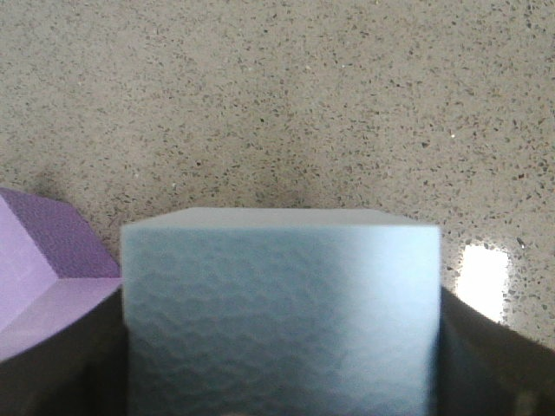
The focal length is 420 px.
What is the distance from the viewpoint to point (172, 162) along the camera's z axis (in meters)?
0.258

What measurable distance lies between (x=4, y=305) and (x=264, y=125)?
15.7 cm

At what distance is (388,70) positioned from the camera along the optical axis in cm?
24.7

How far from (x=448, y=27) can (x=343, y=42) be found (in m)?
0.060

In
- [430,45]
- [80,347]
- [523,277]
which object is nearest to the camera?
[80,347]

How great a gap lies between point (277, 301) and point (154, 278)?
0.077ft

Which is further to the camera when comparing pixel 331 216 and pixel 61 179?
pixel 61 179

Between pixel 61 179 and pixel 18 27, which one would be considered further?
pixel 18 27

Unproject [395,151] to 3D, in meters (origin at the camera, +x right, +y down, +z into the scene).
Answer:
(0.065, -0.021, 0.237)

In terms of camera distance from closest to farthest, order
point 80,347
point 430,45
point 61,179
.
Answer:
point 80,347 < point 430,45 < point 61,179

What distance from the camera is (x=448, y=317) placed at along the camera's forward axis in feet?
0.277

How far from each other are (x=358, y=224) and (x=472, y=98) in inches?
7.42

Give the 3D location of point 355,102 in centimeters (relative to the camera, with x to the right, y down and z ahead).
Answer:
(4.5, -5.0, 24.6)

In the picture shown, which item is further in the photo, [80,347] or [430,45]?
[430,45]

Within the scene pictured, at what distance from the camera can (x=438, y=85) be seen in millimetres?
241

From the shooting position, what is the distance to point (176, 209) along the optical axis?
0.251m

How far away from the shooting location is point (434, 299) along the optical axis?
0.083 metres

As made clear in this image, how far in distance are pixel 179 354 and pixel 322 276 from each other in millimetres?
31

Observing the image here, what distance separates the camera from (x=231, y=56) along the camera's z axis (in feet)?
0.873

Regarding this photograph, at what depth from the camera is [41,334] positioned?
22.2cm

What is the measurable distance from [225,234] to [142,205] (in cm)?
18.9

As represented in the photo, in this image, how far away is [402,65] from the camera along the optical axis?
246 mm

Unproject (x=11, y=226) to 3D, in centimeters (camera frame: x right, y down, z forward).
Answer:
(-12.3, 1.8, 19.8)
